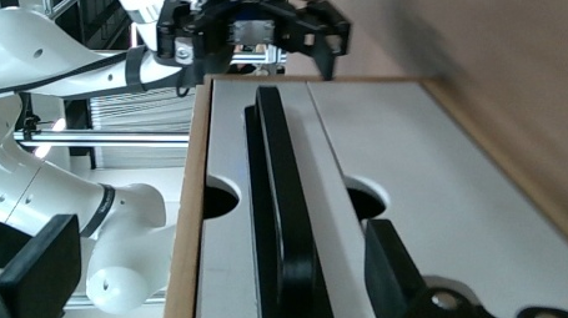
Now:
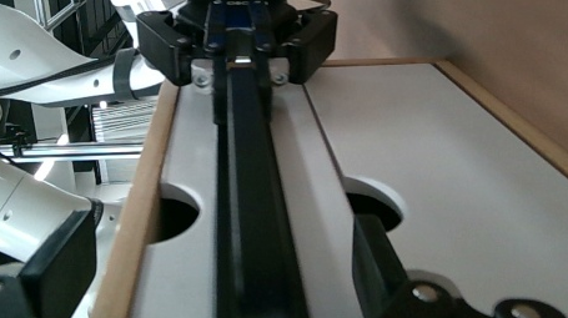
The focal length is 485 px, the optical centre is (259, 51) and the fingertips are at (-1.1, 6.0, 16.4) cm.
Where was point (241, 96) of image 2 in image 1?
[268, 106]
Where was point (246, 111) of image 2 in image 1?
[274, 118]
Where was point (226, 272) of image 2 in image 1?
[271, 239]
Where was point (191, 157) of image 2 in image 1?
[227, 154]
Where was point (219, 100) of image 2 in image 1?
[248, 108]
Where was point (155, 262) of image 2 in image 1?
[210, 231]
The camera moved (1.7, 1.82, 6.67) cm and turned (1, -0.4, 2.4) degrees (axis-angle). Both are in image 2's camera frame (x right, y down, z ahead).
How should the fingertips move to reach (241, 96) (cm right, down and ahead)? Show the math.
In image 1: (268, 106)
Lens distortion: small
Corrected for the turn = (268, 106) rotated by (-1, 0.4, -2.4) degrees = (274, 114)
Disparity in x = 274 − 241 = 33 px
Pixels from centre = 274 − 259 = 15 px
Depth = (focal length × move right − pixels from centre × move ahead) / disparity = (485 × 1.7 − 15 × 6.67) / 33 = (824.5 − 100.05) / 33 = 724.45 / 33 = 22.0 cm
Right of the camera = (x − centre x) × depth / focal length = (241 − 259) × 22.0 / 485 = -0.8 cm
Down from the camera = (y − centre y) × depth / focal length = (96 − 51) × 22.0 / 485 = 2.0 cm
From the fingertips = (right, down, depth) − fingertips = (-0.8, 2.0, 22.0) − (-1.1, 6.0, 16.4) = (0.3, -4.0, 5.6) cm
Between the fingers? no
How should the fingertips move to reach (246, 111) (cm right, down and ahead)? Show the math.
In image 1: (274, 118)
Lens distortion: small
Corrected for the turn = (274, 118) rotated by (-1, 0.4, -2.4) degrees = (280, 126)
Disparity in x = 280 − 246 = 34 px
Pixels from centre = 280 − 259 = 21 px
Depth = (focal length × move right − pixels from centre × move ahead) / disparity = (485 × 1.7 − 21 × 6.67) / 34 = (824.5 − 140.07) / 34 = 684.43 / 34 = 20.1 cm
Right of the camera = (x − centre x) × depth / focal length = (246 − 259) × 20.1 / 485 = -0.5 cm
Down from the camera = (y − centre y) × depth / focal length = (111 − 51) × 20.1 / 485 = 2.5 cm
From the fingertips = (right, down, depth) − fingertips = (-0.5, 2.5, 20.1) − (-1.1, 6.0, 16.4) = (0.6, -3.5, 3.7) cm
Between the fingers? no
